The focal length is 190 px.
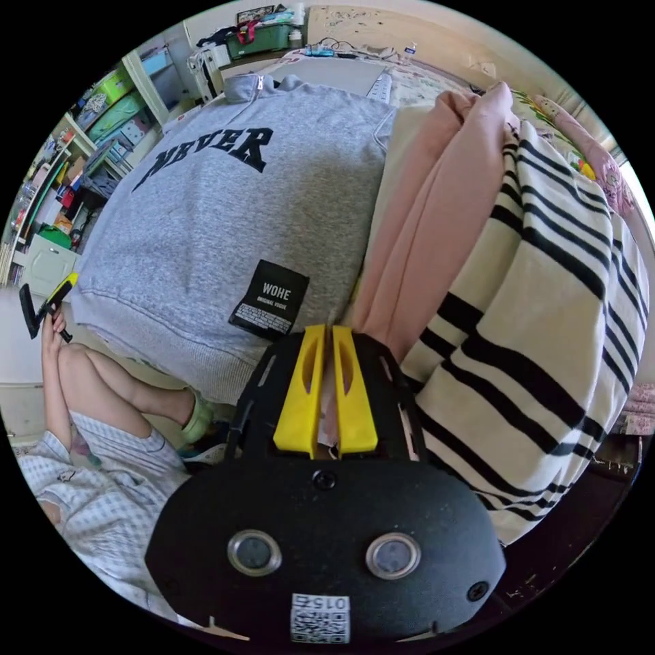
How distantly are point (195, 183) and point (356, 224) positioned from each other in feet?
0.944

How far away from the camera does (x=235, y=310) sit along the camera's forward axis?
0.703 feet

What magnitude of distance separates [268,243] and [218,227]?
79 mm

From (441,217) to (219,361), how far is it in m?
0.261

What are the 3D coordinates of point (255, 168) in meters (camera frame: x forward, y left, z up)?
(0.236, 0.123, 0.269)

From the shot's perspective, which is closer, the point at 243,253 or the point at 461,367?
the point at 461,367

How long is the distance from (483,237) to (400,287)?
2.82 inches

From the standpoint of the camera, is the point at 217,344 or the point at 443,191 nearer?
the point at 443,191

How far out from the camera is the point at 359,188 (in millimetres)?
242

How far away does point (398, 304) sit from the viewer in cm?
14.5

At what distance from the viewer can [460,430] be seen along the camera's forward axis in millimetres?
106

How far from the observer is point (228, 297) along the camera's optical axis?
0.701ft

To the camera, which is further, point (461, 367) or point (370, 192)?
point (370, 192)

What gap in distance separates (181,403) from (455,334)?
0.847 metres

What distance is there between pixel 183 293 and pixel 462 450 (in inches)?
13.03

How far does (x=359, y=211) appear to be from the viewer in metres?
0.238

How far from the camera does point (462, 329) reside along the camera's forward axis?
0.106m

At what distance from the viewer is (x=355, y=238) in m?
0.232

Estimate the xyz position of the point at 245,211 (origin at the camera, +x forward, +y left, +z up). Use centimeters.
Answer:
(22.6, 12.0, 17.0)

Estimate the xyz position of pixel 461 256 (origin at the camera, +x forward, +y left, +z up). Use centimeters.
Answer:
(10.4, -8.6, 5.0)

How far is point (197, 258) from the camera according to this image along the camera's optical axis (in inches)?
8.24
